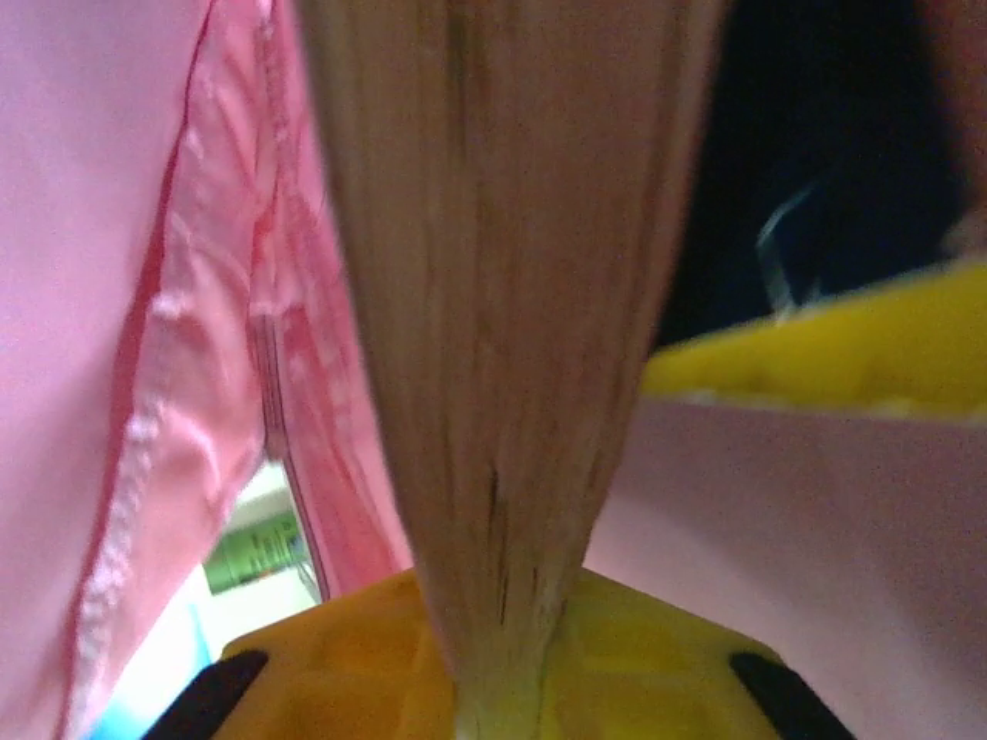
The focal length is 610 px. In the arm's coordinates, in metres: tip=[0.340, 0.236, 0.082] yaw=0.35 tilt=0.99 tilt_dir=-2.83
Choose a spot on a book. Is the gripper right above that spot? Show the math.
Book: pixel (494, 309)
Spot straight below the gripper: (768, 456)
Error right in the image: about 0.013 m (measured in the arm's xy plane; from this camera angle, the point appears left of the landing spot)
Error up in the image: about 0.052 m
Image right, in the arm's axes = (cos(yaw), sin(yaw)) = (cos(0.35), sin(0.35)) = (0.939, 0.343)
Image up, in the arm's axes = (-sin(yaw), cos(yaw)) = (-0.343, 0.939)
Move = error right * image right + error up * image up = 0.013 * (0.939, 0.343) + 0.052 * (-0.343, 0.939) = (-0.006, 0.053) m
Target = tip + move = (0.340, 0.236) + (-0.006, 0.053) = (0.334, 0.289) m
Length of the move = sqrt((-0.006)^2 + 0.053^2) = 0.053 m
Lined up (within 0.02 m)? 0.053 >= 0.02, so no
